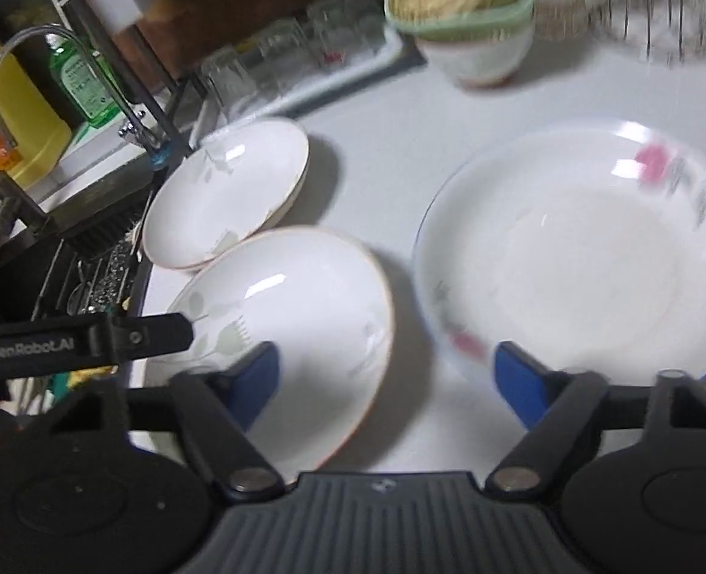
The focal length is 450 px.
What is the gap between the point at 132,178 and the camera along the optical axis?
1.858ft

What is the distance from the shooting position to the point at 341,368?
27.0cm

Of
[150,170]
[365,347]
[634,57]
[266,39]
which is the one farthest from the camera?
[150,170]

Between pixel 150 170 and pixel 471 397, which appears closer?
pixel 471 397

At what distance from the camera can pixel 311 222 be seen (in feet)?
1.18

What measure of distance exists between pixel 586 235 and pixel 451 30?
0.19 metres

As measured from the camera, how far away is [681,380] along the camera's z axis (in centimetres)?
7.5

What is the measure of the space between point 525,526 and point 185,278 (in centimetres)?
38.3

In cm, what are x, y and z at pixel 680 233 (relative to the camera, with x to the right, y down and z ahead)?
(19.7, -2.7, 21.6)

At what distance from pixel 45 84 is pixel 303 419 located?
31.34 inches

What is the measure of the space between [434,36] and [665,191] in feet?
0.71

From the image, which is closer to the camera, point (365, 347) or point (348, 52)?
point (365, 347)

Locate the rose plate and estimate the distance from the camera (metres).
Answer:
[585,255], 0.242 metres

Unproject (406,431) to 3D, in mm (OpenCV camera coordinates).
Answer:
(28, 80, 236)

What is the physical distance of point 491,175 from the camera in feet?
0.91

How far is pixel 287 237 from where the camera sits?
305 mm

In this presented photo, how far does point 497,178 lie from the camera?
0.28 metres

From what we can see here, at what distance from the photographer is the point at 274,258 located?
1.022 ft
